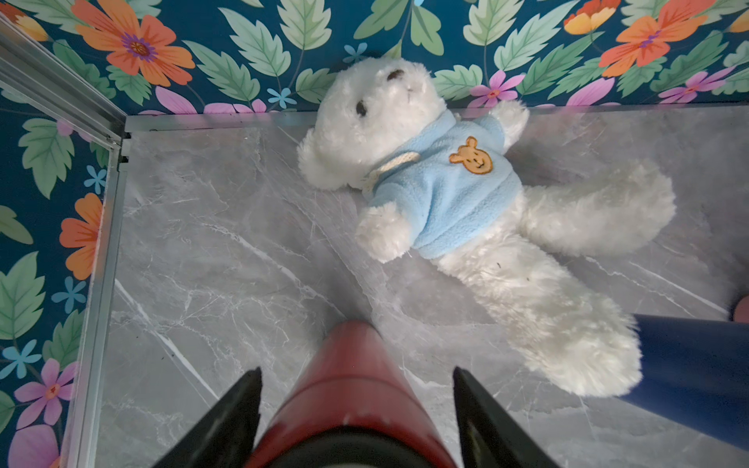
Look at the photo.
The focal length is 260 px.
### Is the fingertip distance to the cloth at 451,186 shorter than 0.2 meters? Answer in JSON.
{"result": true}

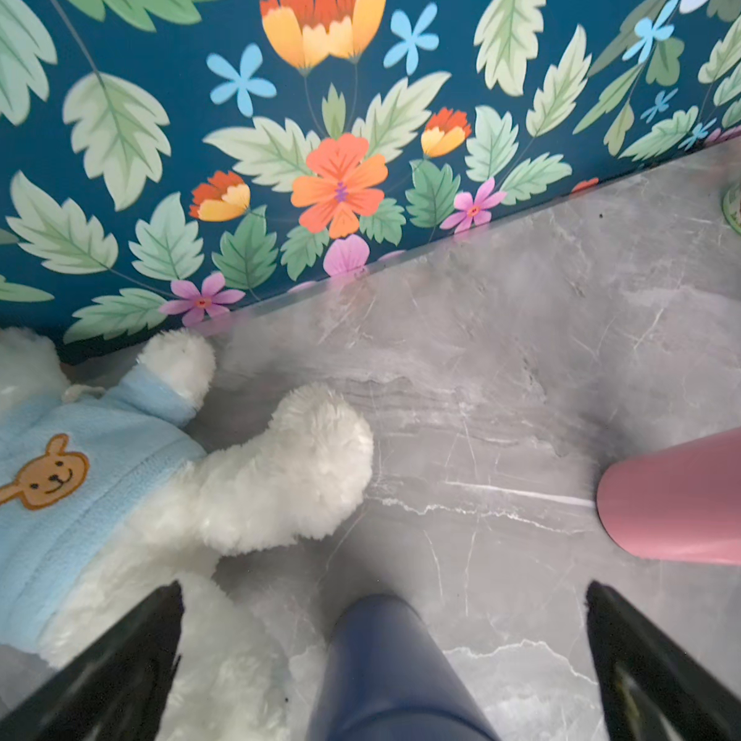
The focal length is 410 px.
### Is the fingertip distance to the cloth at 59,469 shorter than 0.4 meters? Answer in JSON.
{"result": true}

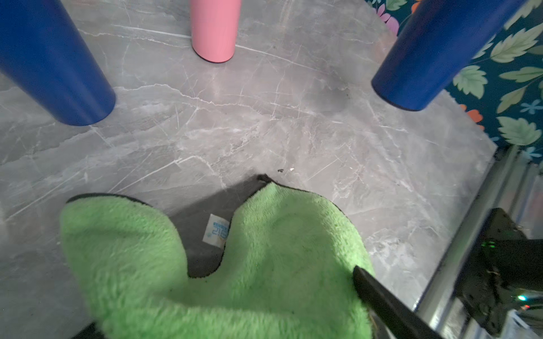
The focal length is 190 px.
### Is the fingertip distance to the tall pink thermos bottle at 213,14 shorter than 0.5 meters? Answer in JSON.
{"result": true}

